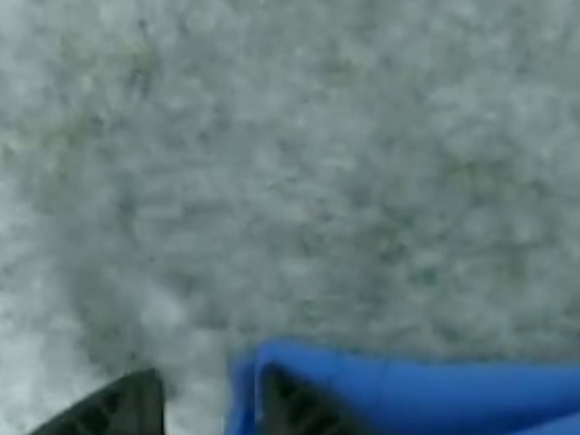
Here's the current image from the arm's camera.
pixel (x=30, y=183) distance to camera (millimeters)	119
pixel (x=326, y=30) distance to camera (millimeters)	117
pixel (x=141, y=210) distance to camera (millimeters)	121
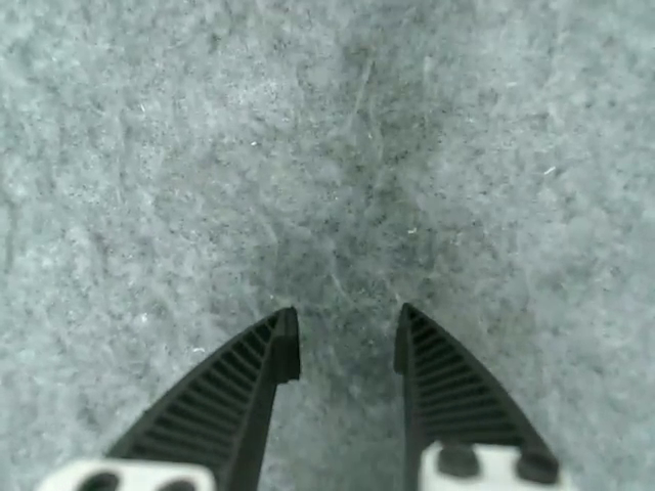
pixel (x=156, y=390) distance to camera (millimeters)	143
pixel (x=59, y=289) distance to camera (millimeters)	147
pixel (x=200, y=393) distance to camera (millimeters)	95
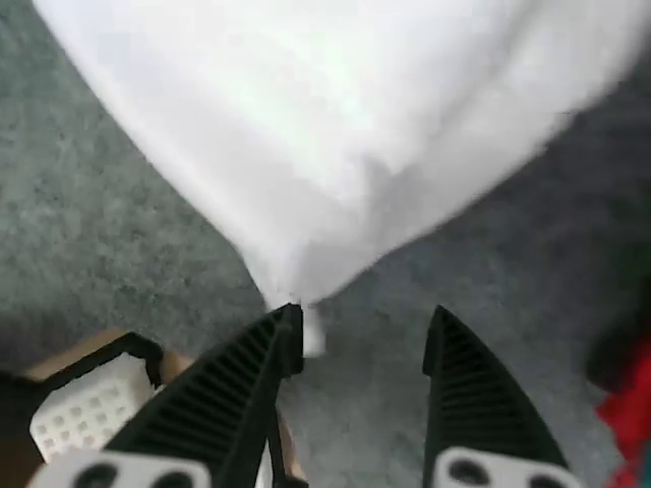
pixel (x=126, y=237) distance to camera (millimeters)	169
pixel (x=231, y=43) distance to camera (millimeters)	134
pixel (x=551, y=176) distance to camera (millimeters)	151
